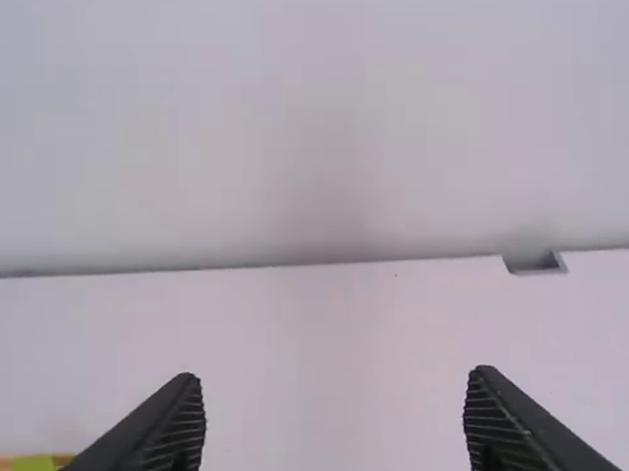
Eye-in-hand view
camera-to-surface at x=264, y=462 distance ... 41.0 centimeters
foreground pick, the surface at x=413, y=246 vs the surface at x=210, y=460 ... the surface at x=210, y=460
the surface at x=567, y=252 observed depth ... 56.1 centimeters
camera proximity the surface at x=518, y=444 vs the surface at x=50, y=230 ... the surface at x=518, y=444
